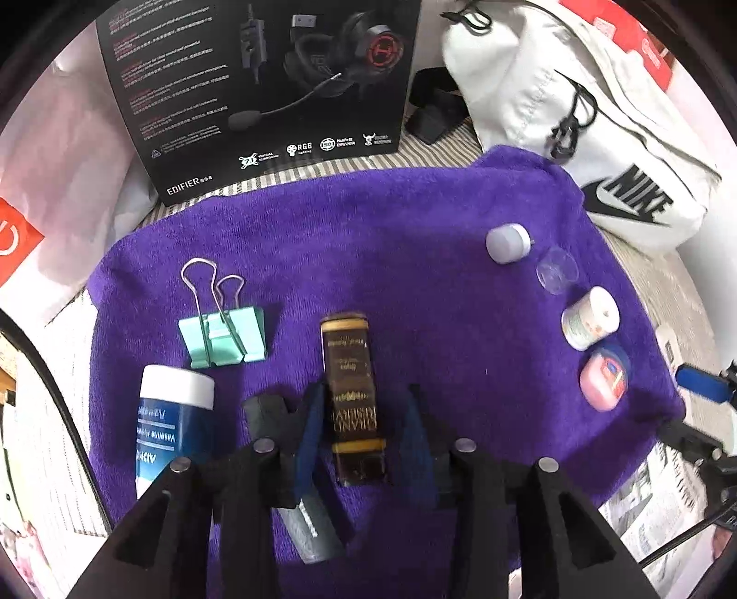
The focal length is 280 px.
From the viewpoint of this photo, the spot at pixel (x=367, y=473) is 0.104 metres away.
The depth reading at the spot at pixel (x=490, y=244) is 0.160 metres.
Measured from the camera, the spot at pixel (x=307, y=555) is 0.086 metres away.
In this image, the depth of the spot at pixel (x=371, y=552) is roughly 0.096 metres.
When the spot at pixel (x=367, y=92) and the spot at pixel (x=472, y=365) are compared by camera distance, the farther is the spot at pixel (x=367, y=92).
